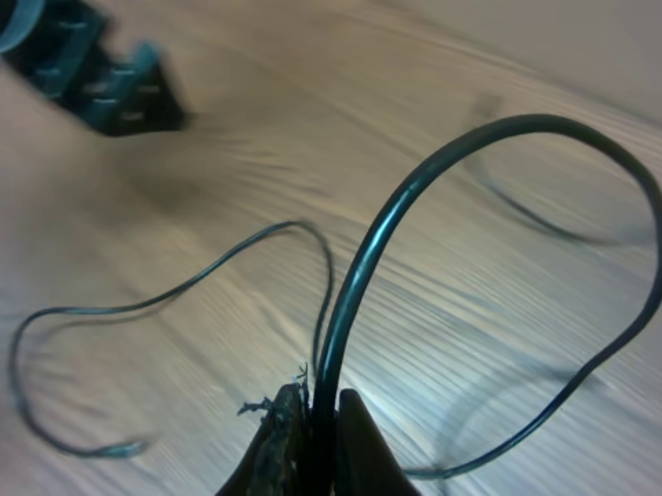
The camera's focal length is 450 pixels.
the spot at pixel (236, 143) camera depth = 48.9 centimeters
more remote of the spot at pixel (468, 433) and the spot at pixel (611, 178) = the spot at pixel (611, 178)
the spot at pixel (425, 218) z distance from camera = 42.5 centimeters
depth reading for the spot at pixel (206, 126) = 50.5 centimeters
camera range to the spot at pixel (333, 51) = 53.0 centimeters
the spot at pixel (236, 143) / the spot at pixel (333, 51) distance = 16.5 centimeters
the spot at pixel (19, 24) depth from viewpoint = 25.4 centimeters
straight-line distance the spot at pixel (206, 126) to the spot at pixel (468, 433) = 40.7 centimeters
